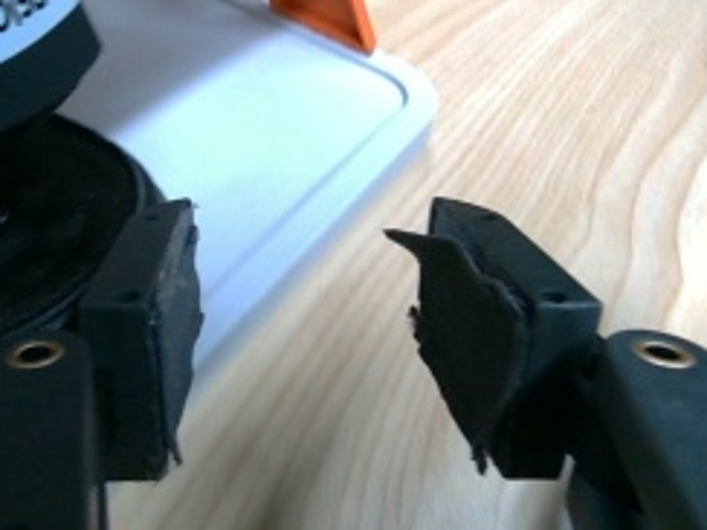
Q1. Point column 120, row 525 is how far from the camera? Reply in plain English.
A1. The distance from the camera to point column 120, row 525 comes out to 11.0 centimeters.

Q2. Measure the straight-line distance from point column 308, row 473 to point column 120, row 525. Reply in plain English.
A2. A straight line from point column 308, row 473 to point column 120, row 525 would be 3.8 centimeters long.

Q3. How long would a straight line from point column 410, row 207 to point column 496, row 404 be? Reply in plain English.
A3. Point column 410, row 207 and point column 496, row 404 sit about 10.7 centimeters from each other.

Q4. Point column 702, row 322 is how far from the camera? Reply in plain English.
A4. The depth of point column 702, row 322 is 18.4 centimeters.

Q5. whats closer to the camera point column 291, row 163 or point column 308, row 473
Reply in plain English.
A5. Of point column 291, row 163 and point column 308, row 473, the one in front from the camera's view is point column 308, row 473.

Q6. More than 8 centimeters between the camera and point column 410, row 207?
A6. yes

